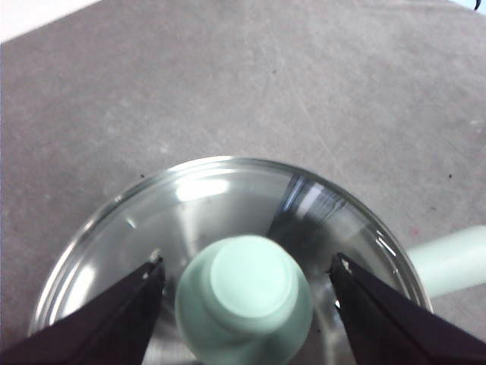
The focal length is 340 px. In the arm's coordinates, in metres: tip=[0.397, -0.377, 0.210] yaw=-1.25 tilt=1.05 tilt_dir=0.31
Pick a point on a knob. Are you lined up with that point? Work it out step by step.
Knob: pixel (247, 296)
Where the gripper would land if lowered straight down: (251, 265)
Error right in the image ≈ -0.002 m
Error up in the image ≈ -0.015 m
Image right, in the arm's axes = (cos(yaw), sin(yaw)) = (cos(-1.25), sin(-1.25)) = (0.315, -0.949)
Image up, in the arm's axes = (-sin(yaw), cos(yaw)) = (0.949, 0.315)
Move = error right × image right + error up × image up = -0.002 × (0.315, -0.949) + (-0.015) × (0.949, 0.315) = (-0.015, -0.003) m
Target = tip + move = (0.397, -0.377) + (-0.015, -0.003) = (0.382, -0.380) m
Distance to move = √((-0.015)² + (-0.003)²) = 0.015 m
Lined up (within 0.02 m)? 0.015 < 0.02, so yes
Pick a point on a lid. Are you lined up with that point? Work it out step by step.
Lid: pixel (220, 198)
Where the gripper would land if lowered straight down: (251, 265)
Error right in the image ≈ -0.015 m
Error up in the image ≈ 0.051 m
Image right, in the arm's axes = (cos(yaw), sin(yaw)) = (cos(-1.25), sin(-1.25)) = (0.315, -0.949)
Image up, in the arm's axes = (-sin(yaw), cos(yaw)) = (0.949, 0.315)
Move = error right × image right + error up × image up = -0.015 × (0.315, -0.949) + 0.051 × (0.949, 0.315) = (0.044, 0.030) m
Target = tip + move = (0.397, -0.377) + (0.044, 0.030) = (0.441, -0.347) m
Distance to move = √(0.044² + 0.030²) = 0.053 m
Lined up (within 0.02 m)? 0.053 ≥ 0.02, so no
